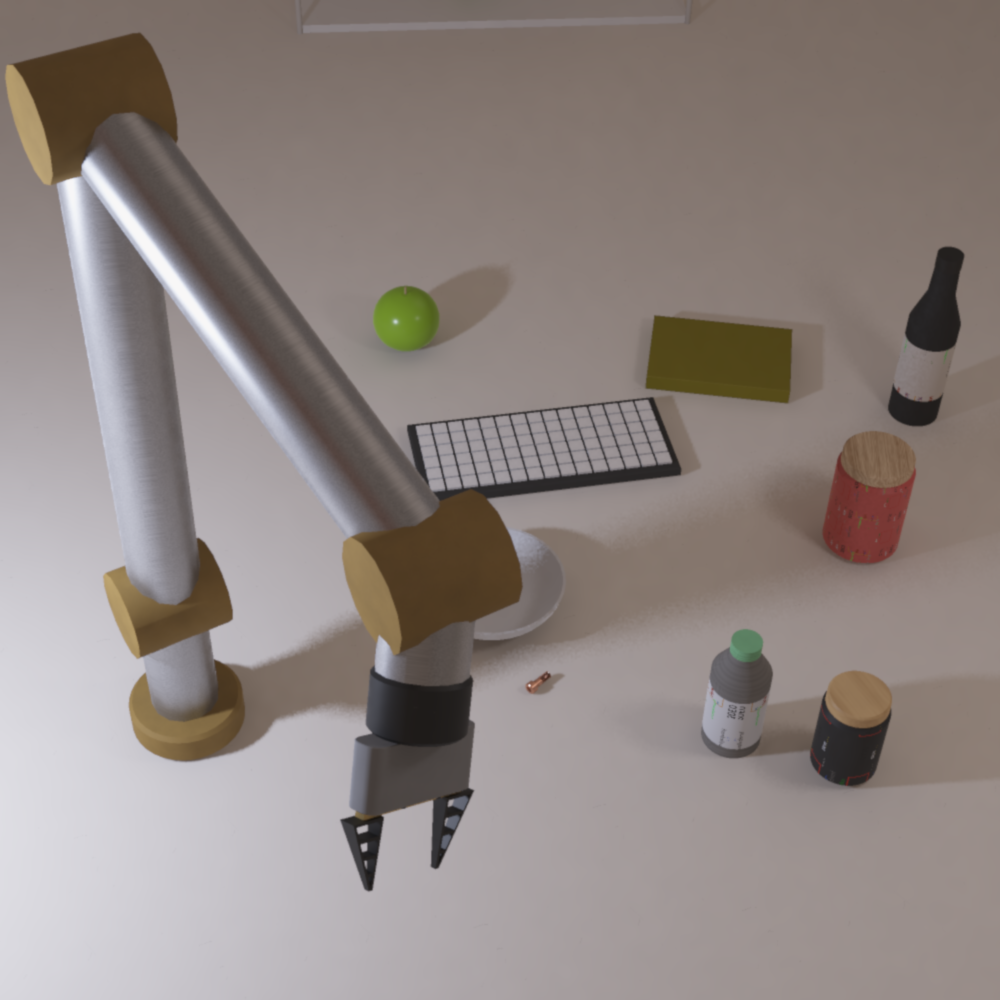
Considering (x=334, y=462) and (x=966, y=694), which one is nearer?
(x=334, y=462)

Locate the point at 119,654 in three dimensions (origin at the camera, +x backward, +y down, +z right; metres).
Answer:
(-1.752, 0.160, -0.395)

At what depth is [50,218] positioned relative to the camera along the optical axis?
2.315 meters

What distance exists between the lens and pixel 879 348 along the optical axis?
2139 millimetres

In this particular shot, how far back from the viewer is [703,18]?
275.1cm

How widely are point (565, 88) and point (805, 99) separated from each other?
36.6 centimetres

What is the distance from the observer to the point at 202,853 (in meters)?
1.578

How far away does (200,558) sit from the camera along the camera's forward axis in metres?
1.550

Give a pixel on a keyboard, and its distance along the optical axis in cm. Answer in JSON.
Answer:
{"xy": [544, 449], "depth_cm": 196.6}

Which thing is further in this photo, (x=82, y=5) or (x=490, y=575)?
(x=82, y=5)

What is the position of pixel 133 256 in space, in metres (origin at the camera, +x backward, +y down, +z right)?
(-1.251, -0.180, -0.271)

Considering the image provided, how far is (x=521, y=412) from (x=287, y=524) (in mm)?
320

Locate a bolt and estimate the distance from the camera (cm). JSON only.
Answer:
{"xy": [537, 682], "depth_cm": 172.2}

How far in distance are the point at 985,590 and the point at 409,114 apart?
116.8 centimetres

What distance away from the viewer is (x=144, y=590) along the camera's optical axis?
1517mm

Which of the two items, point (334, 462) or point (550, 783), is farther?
point (550, 783)

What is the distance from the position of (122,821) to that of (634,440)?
741 millimetres

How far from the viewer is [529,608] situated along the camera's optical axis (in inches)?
70.95

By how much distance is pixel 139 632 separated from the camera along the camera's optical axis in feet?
4.990
